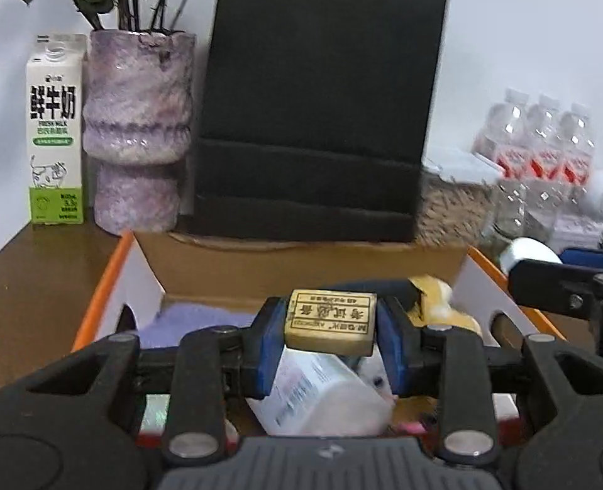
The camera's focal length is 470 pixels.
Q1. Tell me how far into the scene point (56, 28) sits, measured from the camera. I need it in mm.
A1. It's 535 millimeters away.

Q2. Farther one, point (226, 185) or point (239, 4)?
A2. That would be point (226, 185).

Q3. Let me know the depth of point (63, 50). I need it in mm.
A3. It's 473 millimeters away.

